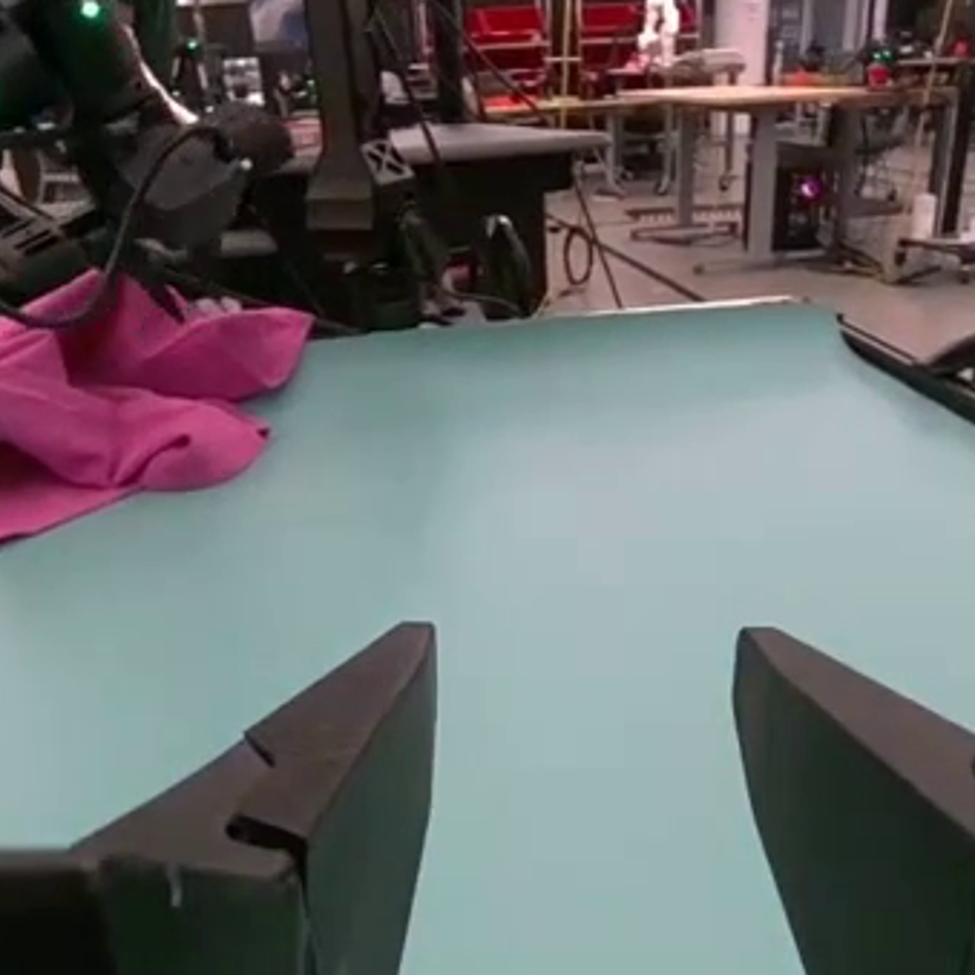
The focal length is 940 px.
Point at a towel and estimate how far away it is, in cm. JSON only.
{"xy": [84, 389], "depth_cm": 60.1}
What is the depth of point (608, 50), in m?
4.180
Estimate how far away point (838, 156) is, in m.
4.172
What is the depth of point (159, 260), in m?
0.552
